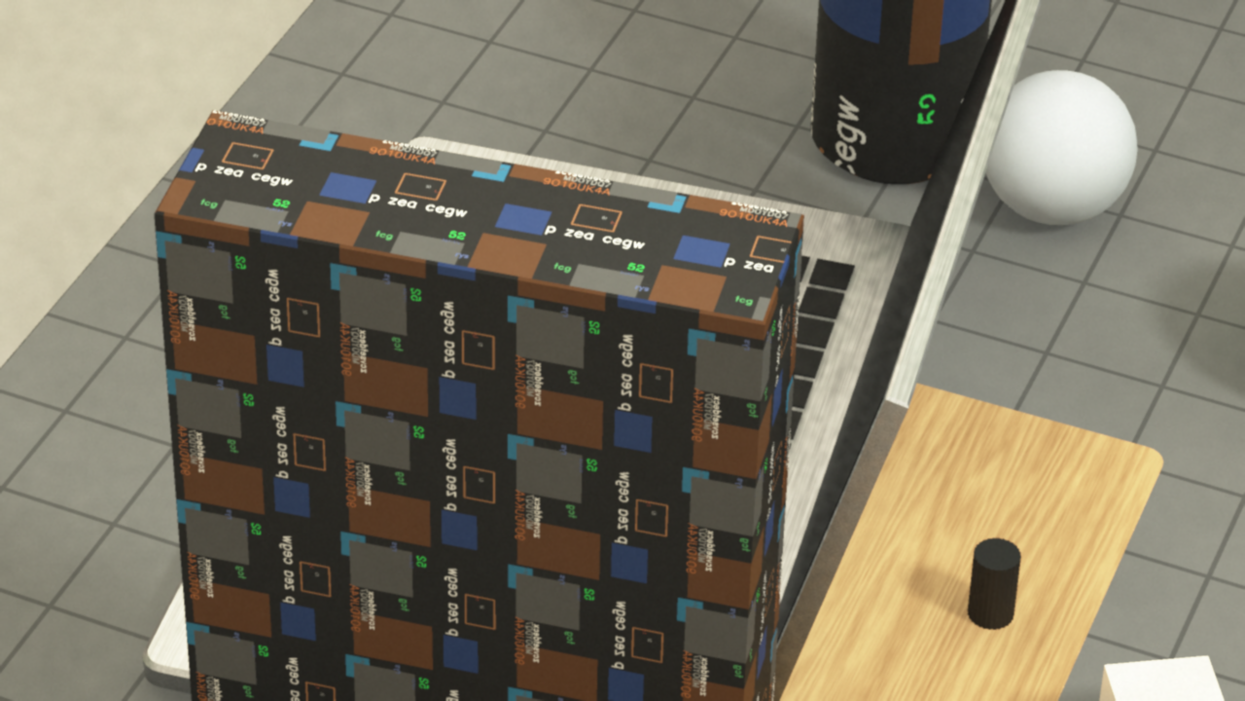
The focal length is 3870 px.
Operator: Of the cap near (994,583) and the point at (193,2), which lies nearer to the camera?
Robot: The cap near (994,583), it seems.
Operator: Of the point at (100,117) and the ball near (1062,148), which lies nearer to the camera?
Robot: The ball near (1062,148), it seems.
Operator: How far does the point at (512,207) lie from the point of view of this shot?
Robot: The point at (512,207) sits about 3.9 ft away.
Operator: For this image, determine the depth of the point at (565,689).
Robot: About 4.1 ft from the camera.
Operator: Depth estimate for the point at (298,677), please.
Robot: The depth is 4.2 ft.
